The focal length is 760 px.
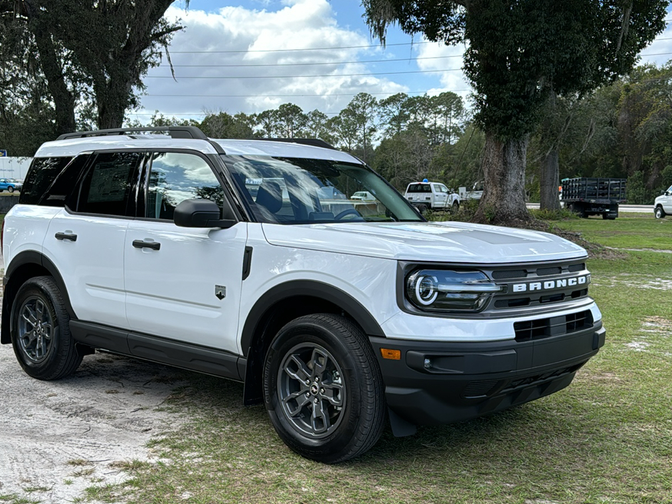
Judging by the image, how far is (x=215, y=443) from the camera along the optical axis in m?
4.55

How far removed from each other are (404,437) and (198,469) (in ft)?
4.43

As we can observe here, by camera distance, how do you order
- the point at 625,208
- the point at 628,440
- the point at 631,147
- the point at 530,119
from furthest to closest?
the point at 631,147 → the point at 625,208 → the point at 530,119 → the point at 628,440

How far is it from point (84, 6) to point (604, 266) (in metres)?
16.3

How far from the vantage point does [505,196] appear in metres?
19.2

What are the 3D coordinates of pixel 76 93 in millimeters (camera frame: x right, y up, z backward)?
(-8077, 4926, -23383)

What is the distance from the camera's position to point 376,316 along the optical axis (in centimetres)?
396

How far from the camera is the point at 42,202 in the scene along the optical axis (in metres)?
6.14

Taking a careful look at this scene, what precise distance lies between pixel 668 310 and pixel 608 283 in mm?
2704

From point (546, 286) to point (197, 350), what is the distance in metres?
2.20

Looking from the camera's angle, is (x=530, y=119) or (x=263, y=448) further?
(x=530, y=119)

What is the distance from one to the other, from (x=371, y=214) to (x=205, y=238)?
1.17m

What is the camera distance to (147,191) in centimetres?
535

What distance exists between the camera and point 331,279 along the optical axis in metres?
4.16

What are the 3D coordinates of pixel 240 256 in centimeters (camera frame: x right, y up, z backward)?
(-58, -3, -461)

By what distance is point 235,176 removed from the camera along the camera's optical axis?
16.1 ft

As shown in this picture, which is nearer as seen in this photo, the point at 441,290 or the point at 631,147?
the point at 441,290

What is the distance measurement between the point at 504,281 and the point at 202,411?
2385mm

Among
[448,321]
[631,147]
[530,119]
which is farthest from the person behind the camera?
[631,147]

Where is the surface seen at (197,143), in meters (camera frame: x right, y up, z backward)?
(-0.95, 0.74, -5.16)

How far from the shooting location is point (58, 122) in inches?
930

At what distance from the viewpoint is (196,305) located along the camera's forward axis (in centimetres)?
486
